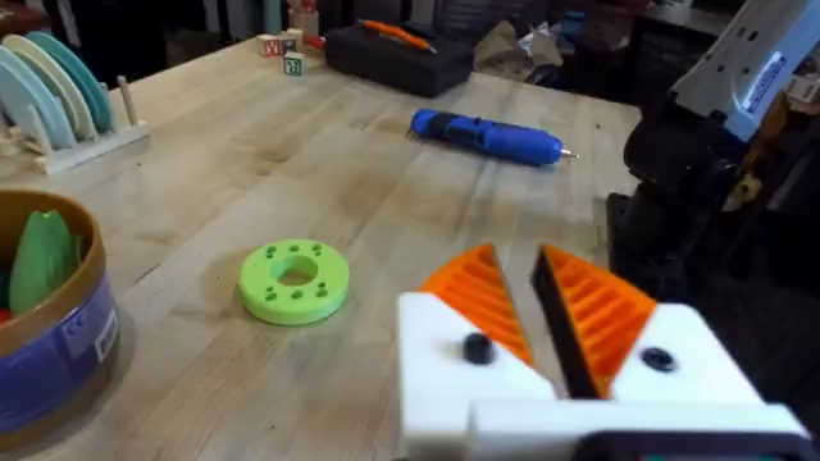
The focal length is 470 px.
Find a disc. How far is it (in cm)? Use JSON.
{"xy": [294, 278], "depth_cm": 39.8}
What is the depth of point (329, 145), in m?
0.613
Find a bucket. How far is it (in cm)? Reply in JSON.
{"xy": [51, 339], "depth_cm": 23.3}
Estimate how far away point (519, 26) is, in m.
1.576
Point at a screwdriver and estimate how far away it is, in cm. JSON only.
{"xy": [487, 136], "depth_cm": 61.9}
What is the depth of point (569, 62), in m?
1.720
